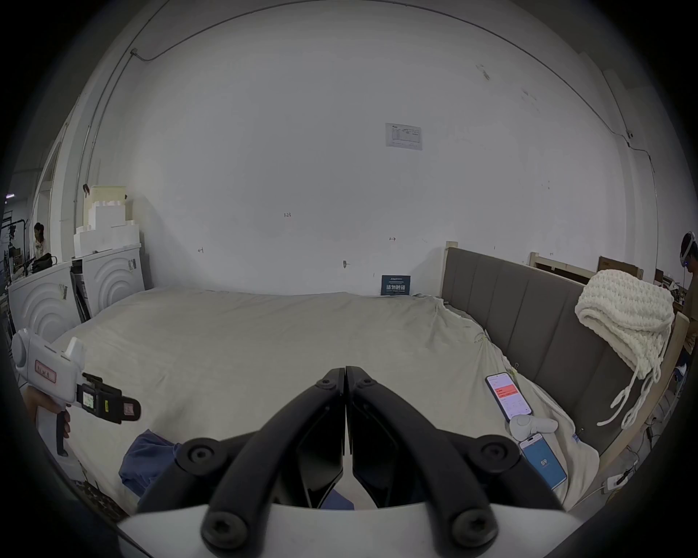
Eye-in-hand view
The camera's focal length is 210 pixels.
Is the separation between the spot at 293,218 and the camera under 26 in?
no

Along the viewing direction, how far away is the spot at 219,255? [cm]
About 116.4 cm.

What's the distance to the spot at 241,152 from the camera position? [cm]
The camera is 101.0 cm from the spot at 241,152.

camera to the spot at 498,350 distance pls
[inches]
That's 20.8 in.

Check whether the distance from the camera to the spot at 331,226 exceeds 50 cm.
yes

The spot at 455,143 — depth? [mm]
Its depth is about 1008 mm.

